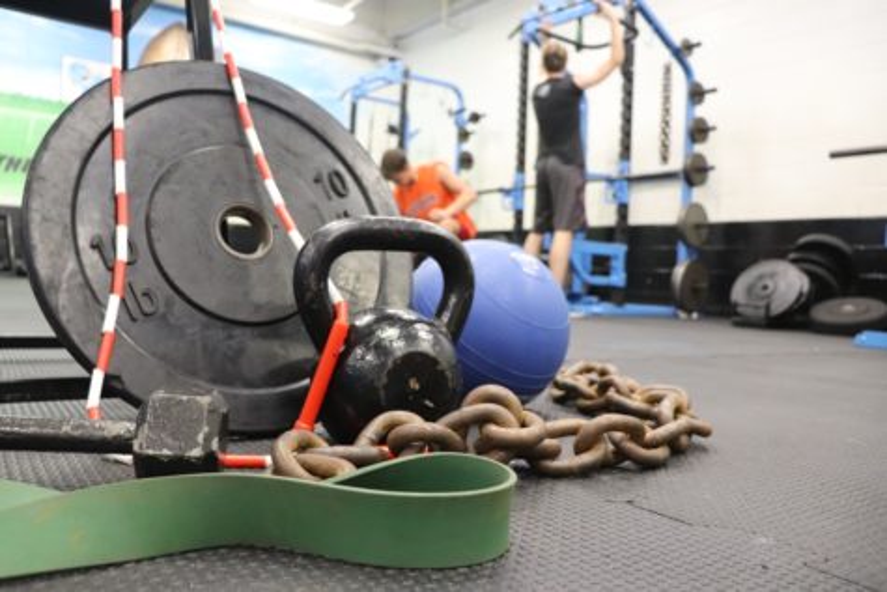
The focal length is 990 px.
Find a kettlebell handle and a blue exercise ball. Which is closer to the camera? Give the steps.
Kettlebell handle: pixel (380, 239), depth ≈ 100.5 cm
Blue exercise ball: pixel (505, 318), depth ≈ 127.5 cm
Comparison: 100.5 < 127.5
Closer to the camera: kettlebell handle
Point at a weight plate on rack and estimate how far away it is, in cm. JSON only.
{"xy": [200, 238], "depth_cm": 109.3}
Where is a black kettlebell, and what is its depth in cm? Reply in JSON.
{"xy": [387, 333], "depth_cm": 99.7}
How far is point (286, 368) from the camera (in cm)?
110.6
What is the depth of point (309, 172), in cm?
122.2
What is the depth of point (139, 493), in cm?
75.2
